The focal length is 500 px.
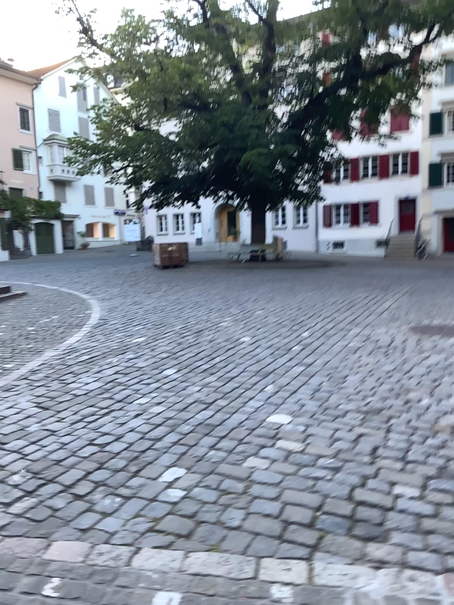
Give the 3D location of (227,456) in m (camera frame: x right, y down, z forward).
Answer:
(0.01, 0.98, 3.06)

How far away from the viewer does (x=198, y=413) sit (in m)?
3.77

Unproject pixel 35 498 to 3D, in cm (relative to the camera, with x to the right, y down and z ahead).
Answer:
(-100, 106, 263)

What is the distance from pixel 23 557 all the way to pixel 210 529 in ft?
2.65

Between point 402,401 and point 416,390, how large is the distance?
303mm

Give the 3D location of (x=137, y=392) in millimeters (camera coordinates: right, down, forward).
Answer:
(-753, 818, 4254)

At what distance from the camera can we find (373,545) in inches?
85.0

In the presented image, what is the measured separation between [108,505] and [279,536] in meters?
0.88

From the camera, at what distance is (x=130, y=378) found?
15.2 feet

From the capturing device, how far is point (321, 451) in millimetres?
3070

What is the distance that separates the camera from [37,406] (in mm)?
3928

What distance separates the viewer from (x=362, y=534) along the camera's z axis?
224cm

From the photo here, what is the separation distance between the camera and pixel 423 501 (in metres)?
2.49

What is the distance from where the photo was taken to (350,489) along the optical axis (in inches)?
104

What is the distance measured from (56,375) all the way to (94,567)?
2855 mm

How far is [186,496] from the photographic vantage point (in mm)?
2609
